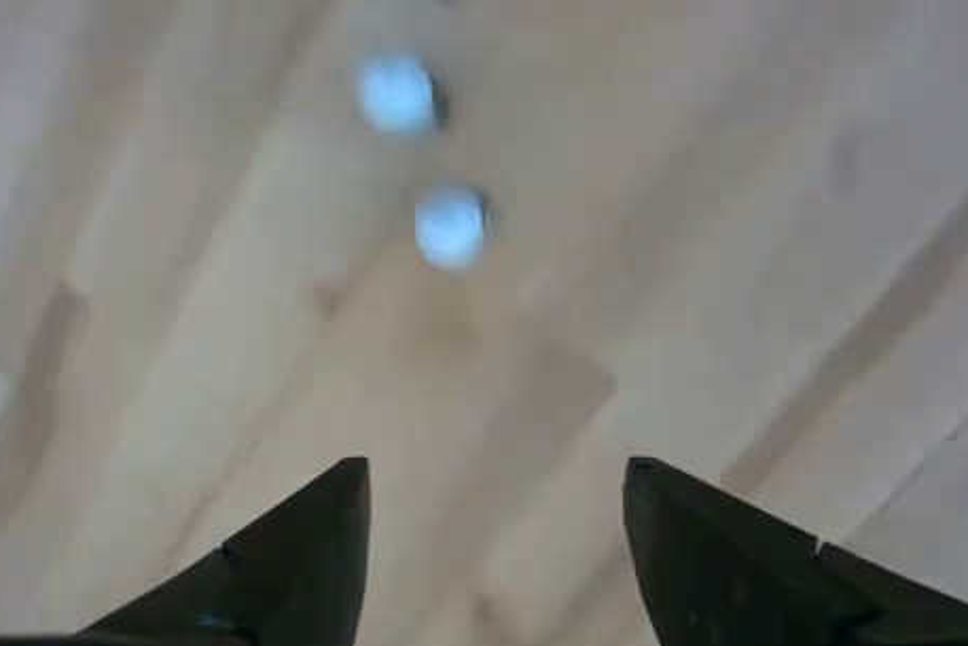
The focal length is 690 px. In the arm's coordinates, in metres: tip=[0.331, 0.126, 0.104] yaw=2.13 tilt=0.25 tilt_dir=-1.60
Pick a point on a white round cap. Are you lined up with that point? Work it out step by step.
White round cap: pixel (452, 255)
Spot straight below the gripper: (557, 366)
Offset right in the picture ≈ -0.025 m
Offset up in the picture ≈ 0.036 m
Picture right, in the arm's axes = (cos(yaw), sin(yaw)) = (cos(2.13), sin(2.13)) = (-0.531, 0.848)
Picture up, in the arm's axes = (-sin(yaw), cos(yaw)) = (-0.848, -0.531)
Move = offset right × picture right + offset up × picture up = -0.025 × (-0.531, 0.848) + 0.036 × (-0.848, -0.531) = (-0.017, -0.040) m
Goal = tip + move = (0.331, 0.126) + (-0.017, -0.040) = (0.314, 0.086) m
Distance to move = √((-0.017)² + (-0.040)²) = 0.043 m
Lined up (within 0.02 m)? 0.043 ≥ 0.02, so no
